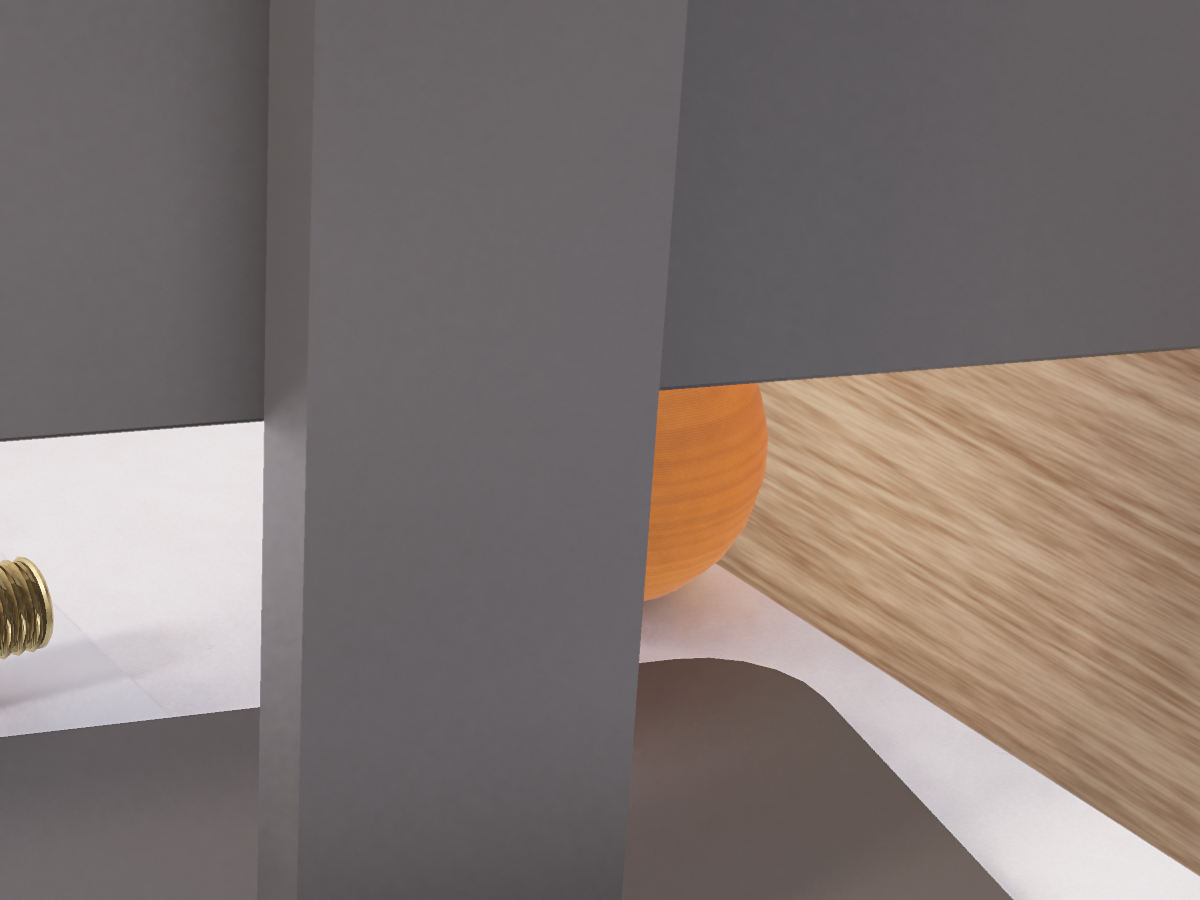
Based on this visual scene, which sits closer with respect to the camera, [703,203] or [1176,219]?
[703,203]

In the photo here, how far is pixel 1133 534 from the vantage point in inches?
34.02

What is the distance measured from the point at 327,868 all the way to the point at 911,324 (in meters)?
0.13

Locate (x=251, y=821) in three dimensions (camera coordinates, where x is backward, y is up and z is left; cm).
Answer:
(-49.1, -6.8, 6.4)

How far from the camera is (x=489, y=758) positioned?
0.42m

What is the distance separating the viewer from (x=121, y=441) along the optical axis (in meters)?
0.68

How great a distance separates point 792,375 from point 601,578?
0.05m

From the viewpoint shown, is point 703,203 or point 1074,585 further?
point 1074,585

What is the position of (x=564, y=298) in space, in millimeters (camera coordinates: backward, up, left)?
(-394, 22, 5)

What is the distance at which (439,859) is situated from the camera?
0.42 meters

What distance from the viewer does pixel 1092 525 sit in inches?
34.64

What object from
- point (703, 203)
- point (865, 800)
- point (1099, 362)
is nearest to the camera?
point (703, 203)

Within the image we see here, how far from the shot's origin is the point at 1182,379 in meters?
0.83

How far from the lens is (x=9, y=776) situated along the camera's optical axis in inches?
19.73

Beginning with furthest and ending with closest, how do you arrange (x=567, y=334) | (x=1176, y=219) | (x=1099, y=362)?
(x=1099, y=362) → (x=1176, y=219) → (x=567, y=334)

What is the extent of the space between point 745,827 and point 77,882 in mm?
123

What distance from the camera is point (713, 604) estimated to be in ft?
2.02

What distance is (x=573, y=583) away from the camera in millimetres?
413

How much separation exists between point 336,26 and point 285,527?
80mm

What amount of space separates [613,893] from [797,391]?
0.58m

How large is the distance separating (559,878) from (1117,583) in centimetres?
47.5

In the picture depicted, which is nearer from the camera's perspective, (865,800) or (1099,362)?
(865,800)

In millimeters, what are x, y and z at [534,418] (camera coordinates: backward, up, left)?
(-400, 5, 10)
